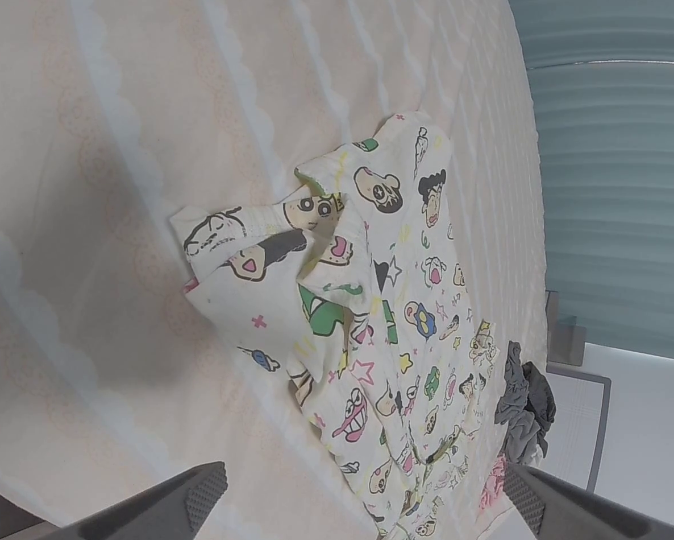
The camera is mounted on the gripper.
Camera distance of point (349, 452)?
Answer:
Approx. 21.5 centimeters
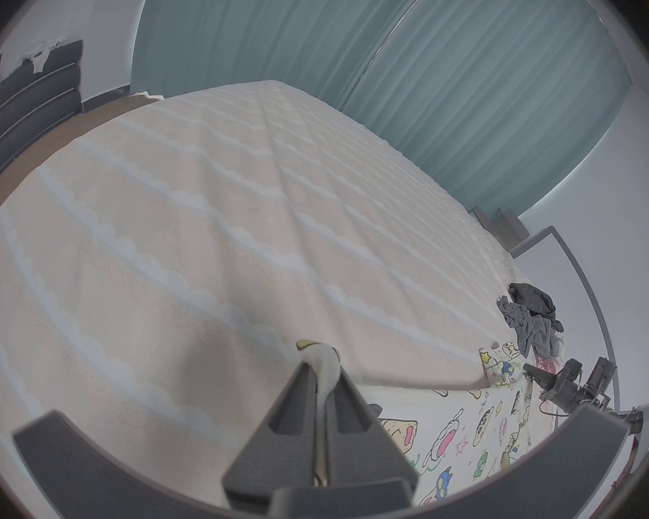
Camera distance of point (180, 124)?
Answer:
Approx. 22.0 centimeters
